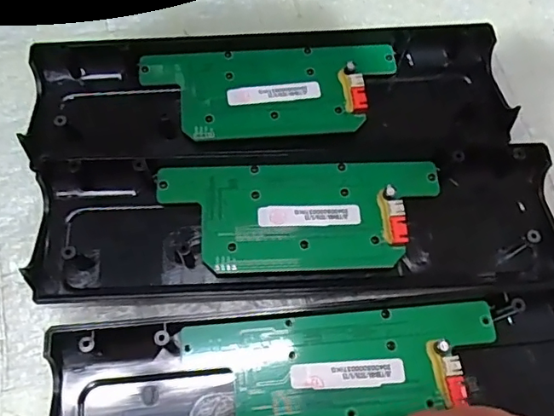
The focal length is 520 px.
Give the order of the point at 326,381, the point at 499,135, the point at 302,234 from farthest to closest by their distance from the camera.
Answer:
the point at 499,135 > the point at 302,234 > the point at 326,381

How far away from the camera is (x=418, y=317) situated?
0.235m

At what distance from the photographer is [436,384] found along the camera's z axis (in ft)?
0.731

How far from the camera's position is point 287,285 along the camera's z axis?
0.799 ft

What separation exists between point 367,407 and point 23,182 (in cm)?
19.9

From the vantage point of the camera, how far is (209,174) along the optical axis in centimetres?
25.7

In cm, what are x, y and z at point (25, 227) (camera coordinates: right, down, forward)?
(-12.4, 0.9, 25.5)

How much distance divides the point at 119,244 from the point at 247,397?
0.094 metres

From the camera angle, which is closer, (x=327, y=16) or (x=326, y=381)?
(x=326, y=381)

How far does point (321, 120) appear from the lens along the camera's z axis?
27.1 centimetres

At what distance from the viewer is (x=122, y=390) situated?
225 millimetres

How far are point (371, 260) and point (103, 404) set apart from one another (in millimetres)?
134

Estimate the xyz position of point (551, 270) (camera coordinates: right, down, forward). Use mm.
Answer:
(132, 30, 248)

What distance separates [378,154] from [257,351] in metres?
0.117

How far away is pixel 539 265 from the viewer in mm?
251

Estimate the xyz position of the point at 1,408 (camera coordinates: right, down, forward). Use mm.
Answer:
(-120, 87, 224)

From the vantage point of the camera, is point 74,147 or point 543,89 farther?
point 543,89

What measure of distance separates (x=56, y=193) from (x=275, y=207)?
106 mm

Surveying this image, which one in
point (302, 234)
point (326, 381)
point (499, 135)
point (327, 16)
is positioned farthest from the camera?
point (327, 16)

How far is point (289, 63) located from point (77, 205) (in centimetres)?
13.4

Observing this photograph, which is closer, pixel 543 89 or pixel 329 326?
pixel 329 326

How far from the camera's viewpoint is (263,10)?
0.310m

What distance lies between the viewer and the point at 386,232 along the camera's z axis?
0.248 meters
